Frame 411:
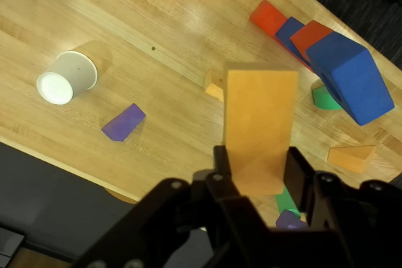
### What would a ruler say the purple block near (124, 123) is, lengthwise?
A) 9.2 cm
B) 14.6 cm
A

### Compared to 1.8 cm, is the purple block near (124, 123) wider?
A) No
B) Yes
B

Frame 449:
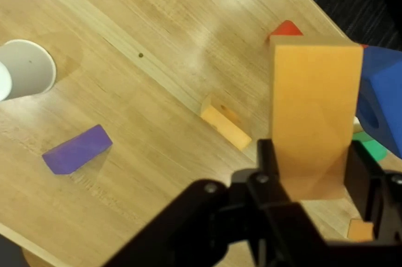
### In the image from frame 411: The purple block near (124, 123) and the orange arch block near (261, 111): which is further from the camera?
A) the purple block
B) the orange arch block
A

